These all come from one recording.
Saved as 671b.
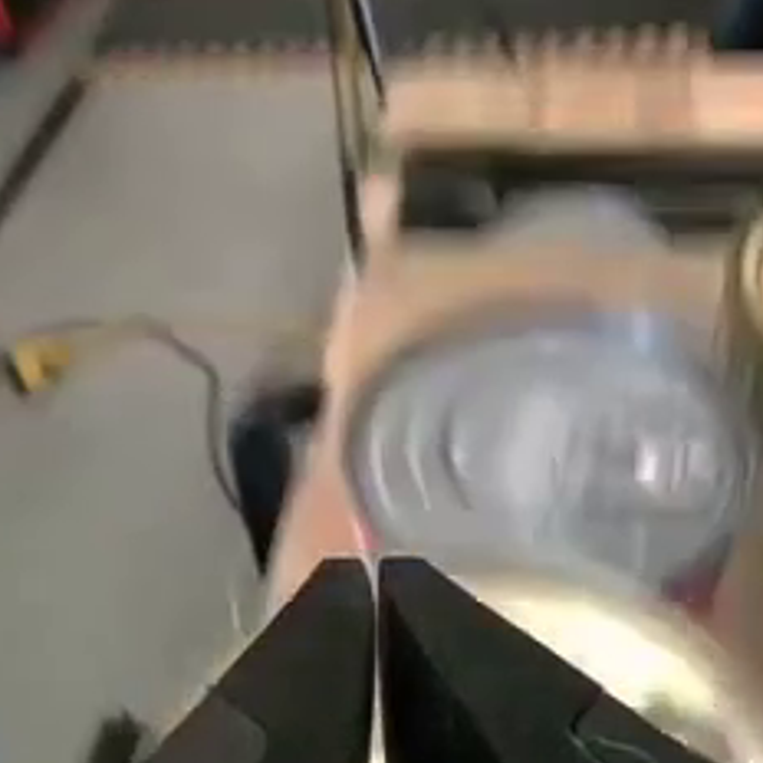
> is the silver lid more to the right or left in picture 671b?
Right.
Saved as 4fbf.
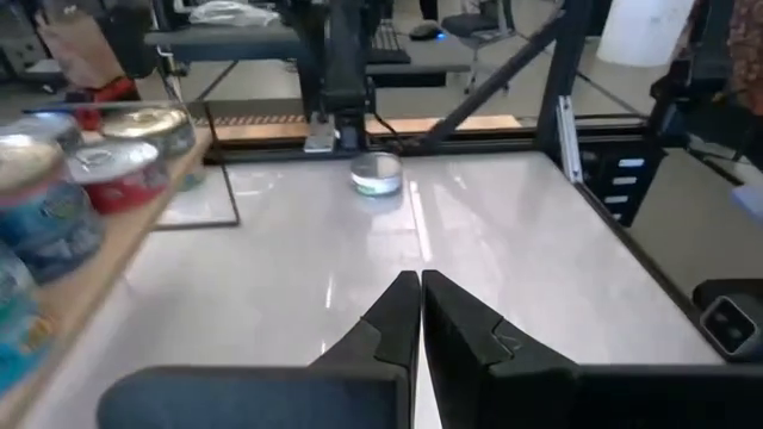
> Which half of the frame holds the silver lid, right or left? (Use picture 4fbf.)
Left.
